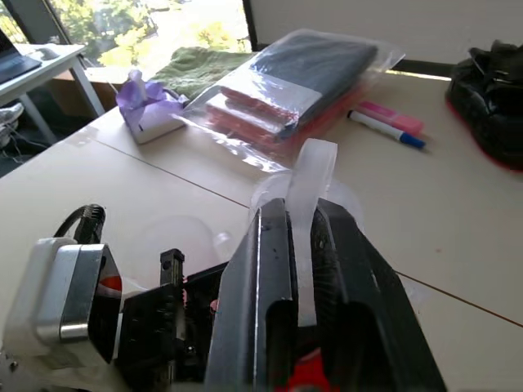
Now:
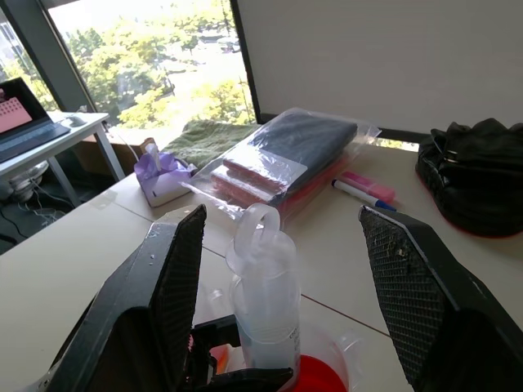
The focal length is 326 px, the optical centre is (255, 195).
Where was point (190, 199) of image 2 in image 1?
[183, 135]
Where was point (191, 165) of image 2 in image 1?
[182, 96]
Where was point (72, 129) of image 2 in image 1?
[43, 62]
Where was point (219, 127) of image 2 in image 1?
[213, 55]
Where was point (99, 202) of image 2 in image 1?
[77, 139]
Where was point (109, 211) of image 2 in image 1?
[89, 150]
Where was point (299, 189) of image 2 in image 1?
[312, 120]
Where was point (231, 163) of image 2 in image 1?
[230, 91]
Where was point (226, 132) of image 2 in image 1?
[221, 61]
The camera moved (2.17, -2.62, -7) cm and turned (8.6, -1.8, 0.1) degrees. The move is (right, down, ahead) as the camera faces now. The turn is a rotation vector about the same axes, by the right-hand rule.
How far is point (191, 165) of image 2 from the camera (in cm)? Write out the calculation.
Same point in image 1: (182, 96)
Lens distortion: small
Without the rotation = (182, 96) rotated by (-8.6, 1.8, -0.1) degrees = (195, 148)
Parallax in y = 148 − 165 = -17 px
Pixels from centre = 148 − 195 = -47 px
Depth = (focal length × move down − pixels from centre × move ahead) / parallax = (326 × (-2.62) − (-47) × (-7)) / (-17) = (-854.12 − 329) / (-17) = -1183.12 / (-17) = 69.6 cm
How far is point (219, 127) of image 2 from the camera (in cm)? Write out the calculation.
Same point in image 1: (213, 55)
Lens distortion: small
Without the rotation = (213, 55) rotated by (-8.6, 1.8, -0.1) degrees = (225, 110)
Parallax in y = 110 − 127 = -17 px
Pixels from centre = 110 − 195 = -85 px
Depth = (focal length × move down − pixels from centre × move ahead) / parallax = (326 × (-2.62) − (-85) × (-7)) / (-17) = (-854.12 − 595) / (-17) = -1449.12 / (-17) = 85.2 cm
